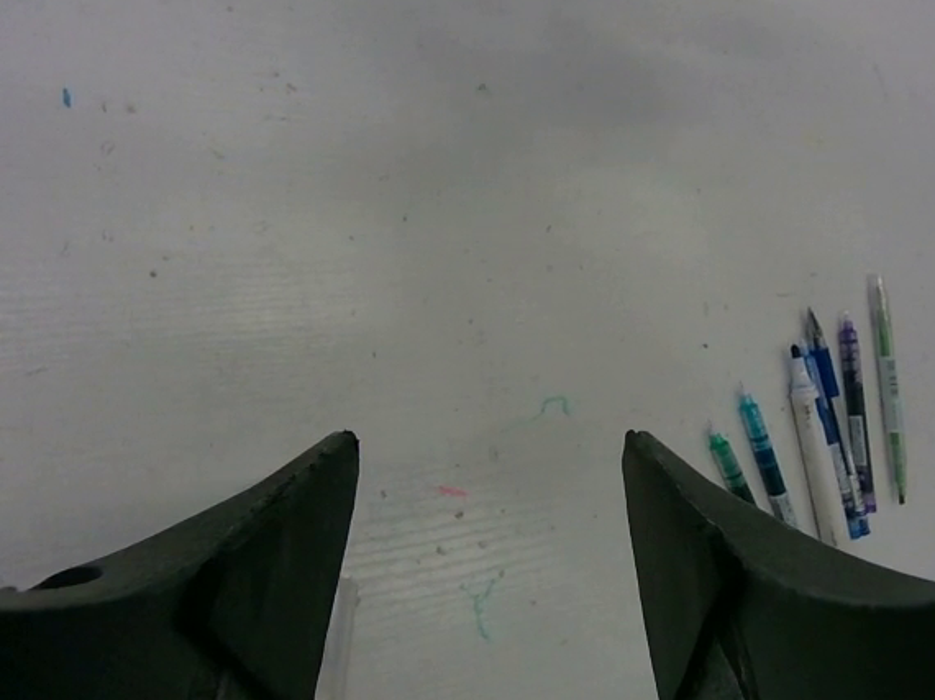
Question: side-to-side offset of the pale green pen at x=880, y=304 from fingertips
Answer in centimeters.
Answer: Looks like 23.3 cm right.

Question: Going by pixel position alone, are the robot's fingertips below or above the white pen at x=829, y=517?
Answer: The robot's fingertips appear above the white pen at x=829, y=517 in the image.

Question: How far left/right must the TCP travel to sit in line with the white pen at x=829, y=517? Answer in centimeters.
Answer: 17.4 cm right, roughly.

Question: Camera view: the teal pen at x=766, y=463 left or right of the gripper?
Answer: That's right.

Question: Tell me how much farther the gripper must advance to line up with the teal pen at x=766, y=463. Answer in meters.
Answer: 0.096 m or so.

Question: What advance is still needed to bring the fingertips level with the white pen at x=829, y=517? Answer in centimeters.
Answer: 8.1 cm more.

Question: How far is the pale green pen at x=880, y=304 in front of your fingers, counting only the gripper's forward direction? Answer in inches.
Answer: The pale green pen at x=880, y=304 is 8.2 in ahead.

